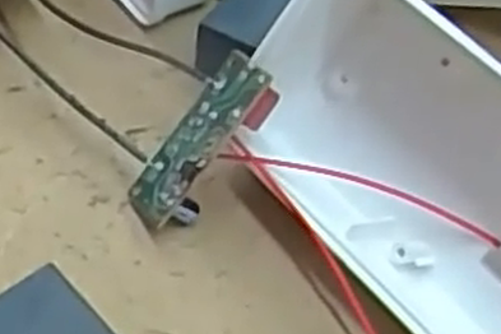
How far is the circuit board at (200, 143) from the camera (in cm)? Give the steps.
Opposite edges: (252, 60), (138, 217)
Real span ≈ 4.7 cm
Span in the image = √((252 − 138)² + (217 − 60)²) = 194 px
Focal length ≈ 980 px
Depth = focal length × real span ÷ span in the image = 980 × 4.7 ÷ 194 = 23.7 cm
